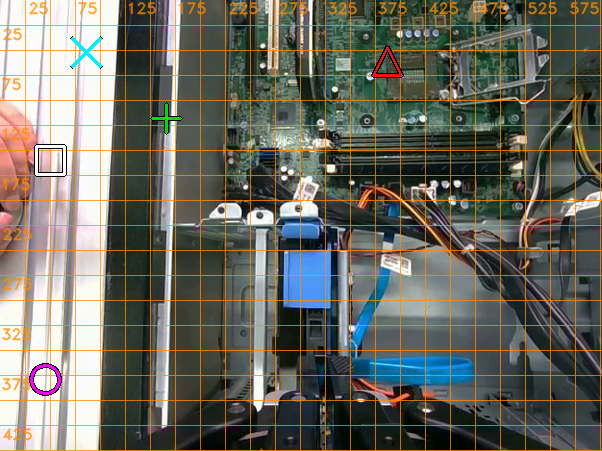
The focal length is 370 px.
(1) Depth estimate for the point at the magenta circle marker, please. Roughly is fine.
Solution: 35 cm
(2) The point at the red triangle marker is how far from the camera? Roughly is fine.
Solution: 32 cm
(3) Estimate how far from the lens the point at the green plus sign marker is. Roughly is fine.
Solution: 17 cm
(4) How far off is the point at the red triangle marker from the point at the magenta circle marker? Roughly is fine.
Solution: 43 cm
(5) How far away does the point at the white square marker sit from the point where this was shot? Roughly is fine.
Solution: 36 cm
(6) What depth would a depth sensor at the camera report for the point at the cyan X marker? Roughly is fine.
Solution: 37 cm
